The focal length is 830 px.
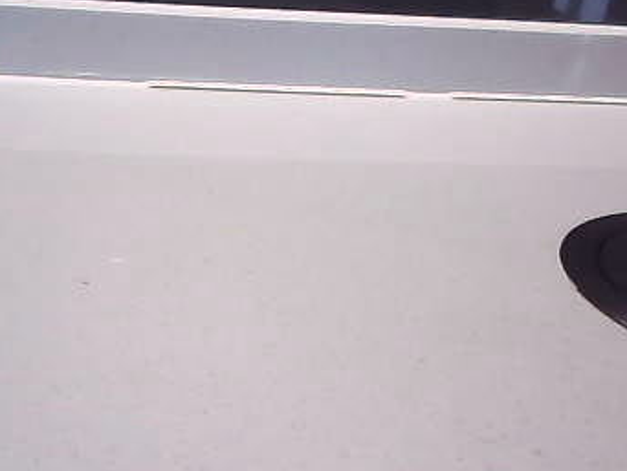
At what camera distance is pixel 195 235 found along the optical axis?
396 millimetres

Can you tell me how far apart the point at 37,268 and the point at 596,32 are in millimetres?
489

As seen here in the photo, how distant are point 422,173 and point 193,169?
0.441ft

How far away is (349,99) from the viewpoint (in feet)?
2.047

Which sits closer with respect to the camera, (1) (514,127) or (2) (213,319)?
(2) (213,319)

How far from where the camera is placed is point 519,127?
60.0cm

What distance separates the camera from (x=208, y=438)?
0.264m

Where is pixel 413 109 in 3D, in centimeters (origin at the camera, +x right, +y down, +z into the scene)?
(7.1, -9.0, 61.4)

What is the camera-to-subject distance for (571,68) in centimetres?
67.3

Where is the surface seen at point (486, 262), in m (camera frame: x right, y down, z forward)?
(0.081, 0.013, 0.401)

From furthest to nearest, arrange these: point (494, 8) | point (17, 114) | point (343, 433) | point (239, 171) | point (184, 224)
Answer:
point (494, 8) > point (17, 114) > point (239, 171) > point (184, 224) > point (343, 433)

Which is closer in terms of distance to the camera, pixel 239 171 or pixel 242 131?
pixel 239 171

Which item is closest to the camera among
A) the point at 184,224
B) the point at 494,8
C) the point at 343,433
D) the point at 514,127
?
the point at 343,433

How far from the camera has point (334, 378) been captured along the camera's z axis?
302 millimetres

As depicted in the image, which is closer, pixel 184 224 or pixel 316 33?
pixel 184 224

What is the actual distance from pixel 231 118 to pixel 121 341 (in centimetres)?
27.9

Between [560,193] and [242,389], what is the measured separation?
0.892ft

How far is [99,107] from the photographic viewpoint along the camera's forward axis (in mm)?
555

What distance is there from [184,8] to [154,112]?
4.29 inches

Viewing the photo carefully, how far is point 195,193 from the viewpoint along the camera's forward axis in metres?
0.442

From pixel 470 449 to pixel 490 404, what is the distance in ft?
0.094

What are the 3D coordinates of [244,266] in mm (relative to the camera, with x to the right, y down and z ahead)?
(-31, 14, 374)

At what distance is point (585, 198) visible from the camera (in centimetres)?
48.8
